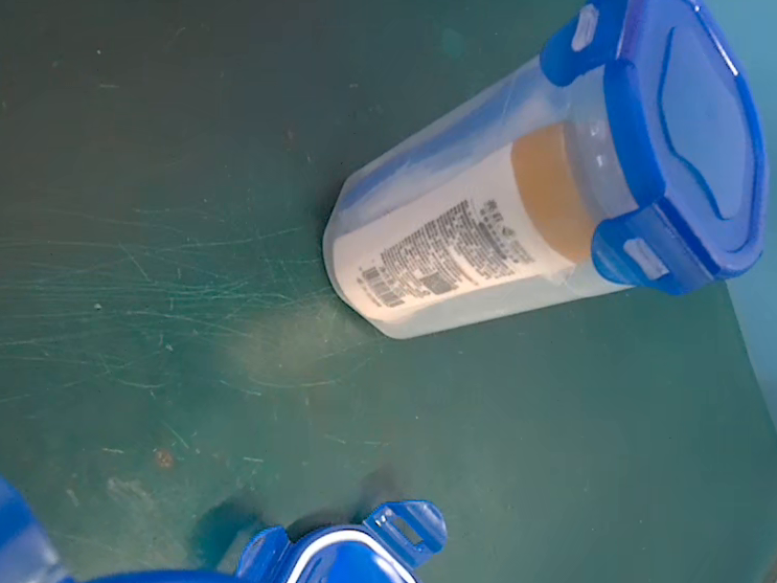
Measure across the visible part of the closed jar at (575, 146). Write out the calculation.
Real size ≈ 14.0 cm
Edge pixels: (344, 183), (758, 118)
Size in pixels = √((758 − 344)² + (183 − 118)²) = 419 px
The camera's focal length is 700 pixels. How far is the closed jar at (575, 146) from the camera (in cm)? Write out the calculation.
Distance from the camera = focal length × real size / size in pixels = 700 × 14.0 / 419 = 23.4 cm
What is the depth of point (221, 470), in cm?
23.3
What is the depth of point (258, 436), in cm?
24.3
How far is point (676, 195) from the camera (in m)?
0.18
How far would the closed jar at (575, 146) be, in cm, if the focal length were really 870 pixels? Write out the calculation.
Distance from the camera = focal length × real size / size in pixels = 870 × 14.0 / 419 = 29.1 cm
